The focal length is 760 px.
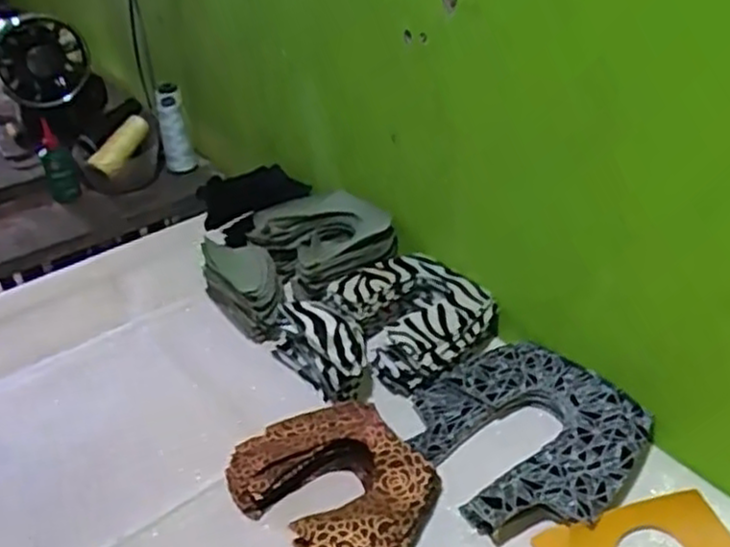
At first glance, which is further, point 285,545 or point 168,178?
point 168,178

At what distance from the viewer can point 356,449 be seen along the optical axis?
0.68m

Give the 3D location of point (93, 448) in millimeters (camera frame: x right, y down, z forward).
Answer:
(-262, 169, 730)

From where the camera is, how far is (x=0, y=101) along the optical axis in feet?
4.56

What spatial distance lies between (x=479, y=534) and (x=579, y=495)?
3.41 inches

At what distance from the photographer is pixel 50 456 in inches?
28.42

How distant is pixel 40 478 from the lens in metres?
0.70

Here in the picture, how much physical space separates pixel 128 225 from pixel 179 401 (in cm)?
44.4

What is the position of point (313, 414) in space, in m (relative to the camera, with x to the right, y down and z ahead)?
(-0.047, 0.129, 0.691)

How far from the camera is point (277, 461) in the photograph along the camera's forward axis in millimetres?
654

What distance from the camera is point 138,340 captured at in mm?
859

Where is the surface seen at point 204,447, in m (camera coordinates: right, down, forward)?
(-0.152, 0.164, 0.712)

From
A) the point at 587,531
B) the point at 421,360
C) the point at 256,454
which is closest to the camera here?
the point at 587,531

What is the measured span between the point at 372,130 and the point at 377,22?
197mm

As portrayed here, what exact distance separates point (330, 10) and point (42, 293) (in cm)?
50.6

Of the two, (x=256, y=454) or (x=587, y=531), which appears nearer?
(x=587, y=531)

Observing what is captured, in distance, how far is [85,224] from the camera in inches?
42.82

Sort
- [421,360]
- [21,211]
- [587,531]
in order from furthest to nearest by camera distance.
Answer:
[21,211]
[421,360]
[587,531]

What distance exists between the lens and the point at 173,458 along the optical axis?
0.71 meters

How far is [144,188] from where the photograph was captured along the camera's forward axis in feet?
3.88

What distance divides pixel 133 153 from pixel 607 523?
85.1cm

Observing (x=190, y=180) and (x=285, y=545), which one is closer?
(x=285, y=545)

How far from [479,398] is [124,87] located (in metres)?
1.31
